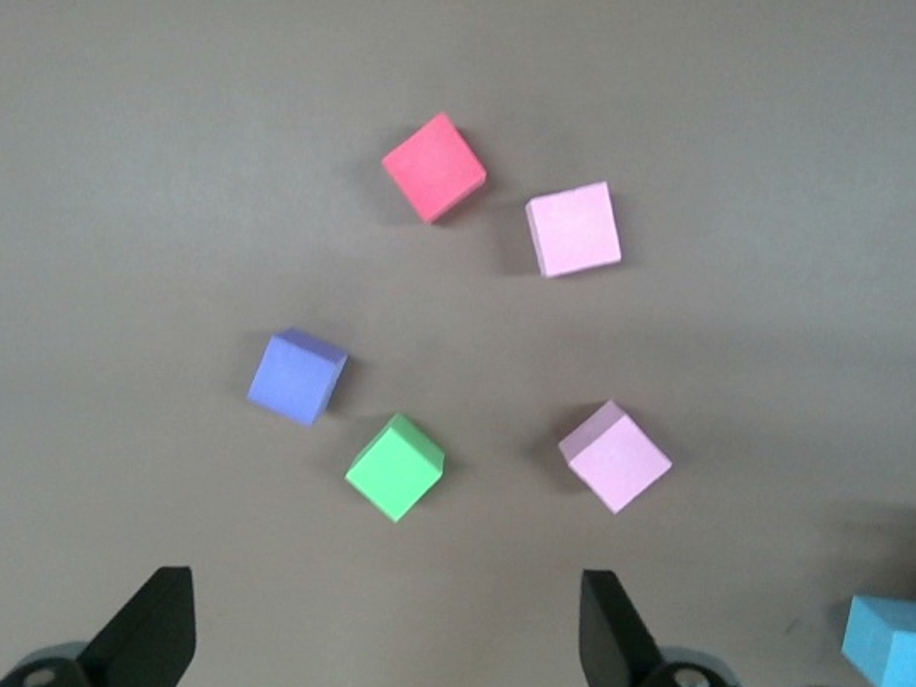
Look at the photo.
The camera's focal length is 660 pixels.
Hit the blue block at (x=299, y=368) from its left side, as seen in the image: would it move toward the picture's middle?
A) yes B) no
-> A
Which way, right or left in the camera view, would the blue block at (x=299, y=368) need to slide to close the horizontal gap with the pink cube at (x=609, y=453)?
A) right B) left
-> A
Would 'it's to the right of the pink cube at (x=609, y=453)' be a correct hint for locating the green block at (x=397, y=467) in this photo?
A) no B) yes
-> A
